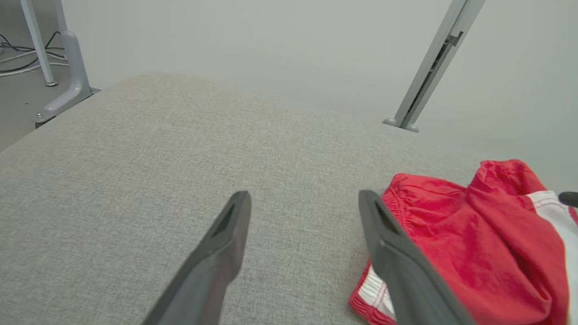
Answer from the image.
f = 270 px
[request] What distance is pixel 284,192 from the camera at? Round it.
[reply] Approx. 27 cm.
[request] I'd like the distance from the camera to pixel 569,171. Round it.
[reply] Approx. 78 cm.
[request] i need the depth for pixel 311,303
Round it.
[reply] Approx. 19 cm.
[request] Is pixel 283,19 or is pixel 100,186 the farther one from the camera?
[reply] Pixel 283,19.
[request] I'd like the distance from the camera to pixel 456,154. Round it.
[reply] Approx. 42 cm.
